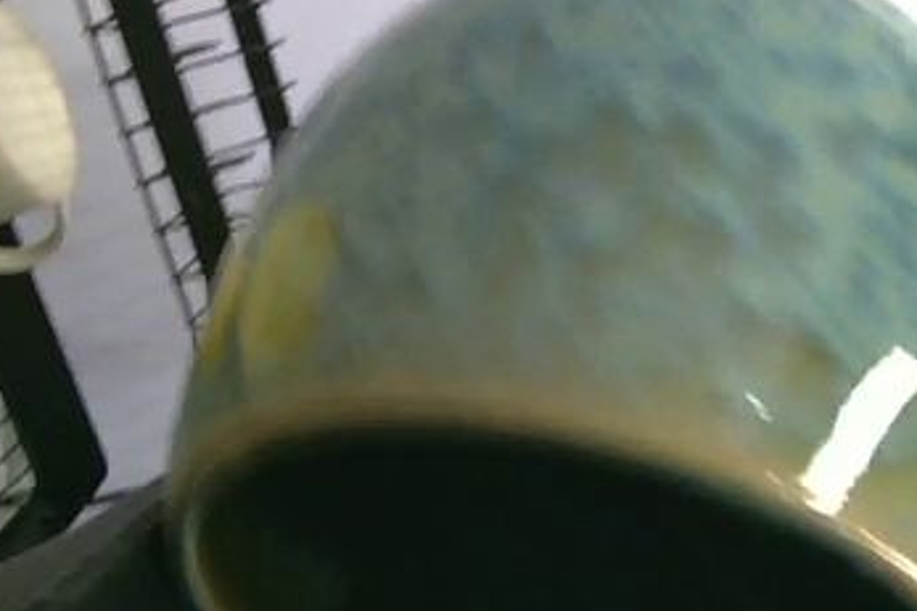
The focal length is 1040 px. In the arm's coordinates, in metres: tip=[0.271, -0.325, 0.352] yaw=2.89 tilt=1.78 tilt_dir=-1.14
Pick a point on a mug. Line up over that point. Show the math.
Mug: pixel (635, 353)
Spot straight below the gripper: (421, 489)
Error right in the image ≈ -0.023 m (as if seen from straight overhead; perspective puts the point's pixel right of the landing spot)
Error up in the image ≈ -0.066 m (as if seen from straight overhead; perspective puts the point's pixel above the landing spot)
Image right, in the arm's axes = (cos(yaw), sin(yaw)) = (cos(2.89), sin(2.89)) = (-0.969, 0.249)
Image up, in the arm's axes = (-sin(yaw), cos(yaw)) = (-0.249, -0.969)
Move = error right × image right + error up × image up = -0.023 × (-0.969, 0.249) + (-0.066) × (-0.249, -0.969) = (0.039, 0.058) m
New position = tip + move = (0.271, -0.325) + (0.039, 0.058) = (0.310, -0.267) m
Length of the move = √(0.039² + 0.058²) = 0.070 m
Lined up before the move (within 0.02 m)? 0.070 ≥ 0.02, so no
